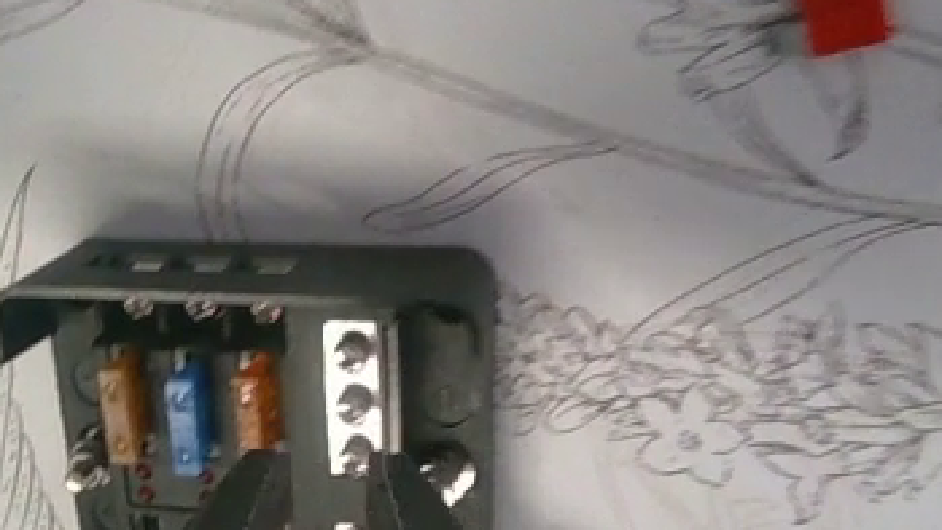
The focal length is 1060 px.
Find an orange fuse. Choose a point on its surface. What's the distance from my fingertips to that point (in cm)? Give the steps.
Where the fingertips would meet: at (301, 476), depth ~ 14.9 cm
Orange fuse: at (122, 375), depth ~ 19.3 cm
Forward = object depth - fingertip depth = 19.3 - 14.9 = 4.4 cm
Right of the fingertips ~ -3.4 cm
Down from the fingertips ~ -1.3 cm
Distance = sqrt(forward**2 + right**2 + down**2) = sqrt(4.4**2 + (-3.4)**2 + (-1.3)**2) = 5.7 cm
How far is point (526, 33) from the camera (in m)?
0.18
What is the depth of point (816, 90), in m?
0.17
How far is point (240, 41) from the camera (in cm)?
19.4
